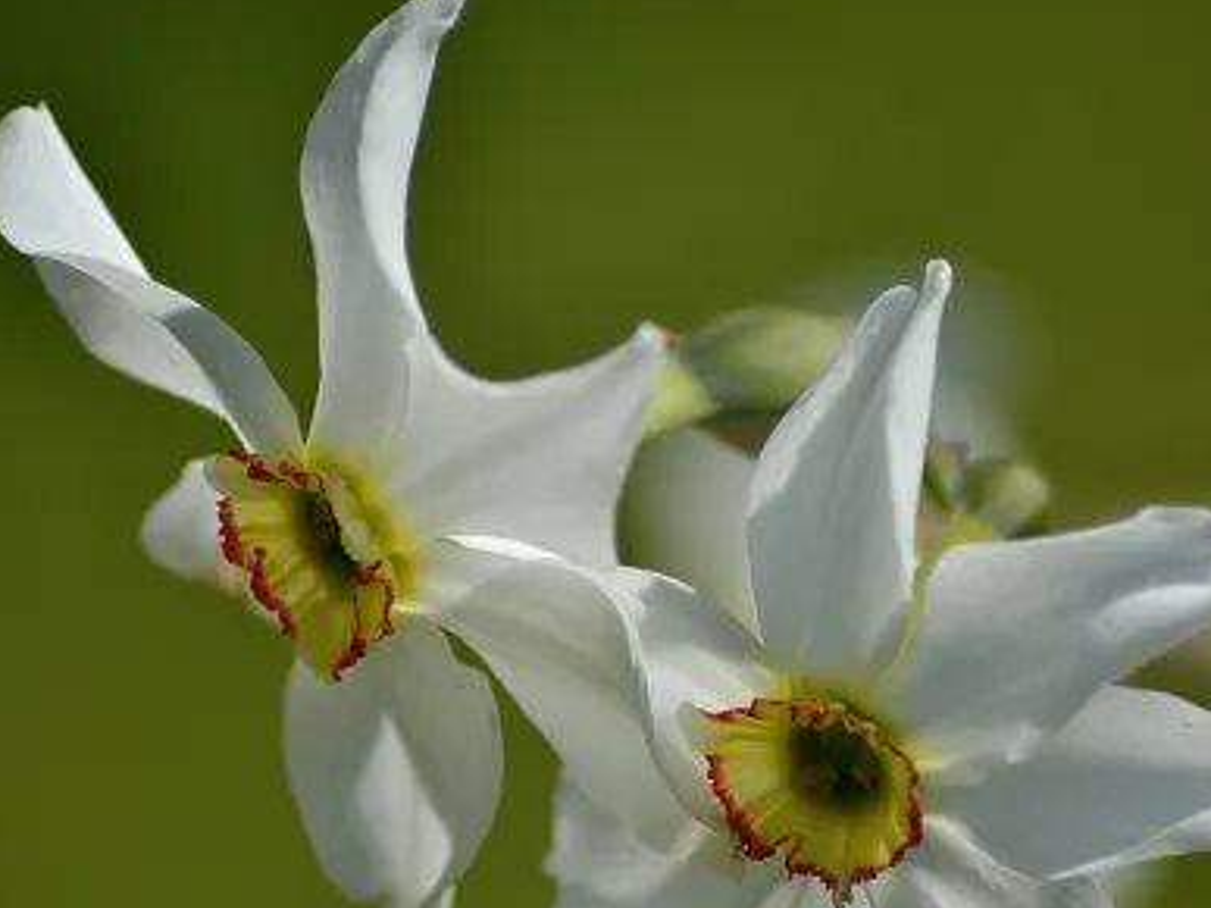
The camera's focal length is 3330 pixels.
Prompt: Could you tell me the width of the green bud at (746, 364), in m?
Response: 0.006 metres

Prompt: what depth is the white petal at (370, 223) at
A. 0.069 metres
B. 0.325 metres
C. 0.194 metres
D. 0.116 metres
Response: C

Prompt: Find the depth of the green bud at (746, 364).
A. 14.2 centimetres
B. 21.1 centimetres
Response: B

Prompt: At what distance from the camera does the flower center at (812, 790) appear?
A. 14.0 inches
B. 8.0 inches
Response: B

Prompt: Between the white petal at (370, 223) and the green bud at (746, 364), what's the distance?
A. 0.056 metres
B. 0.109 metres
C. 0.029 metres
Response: C

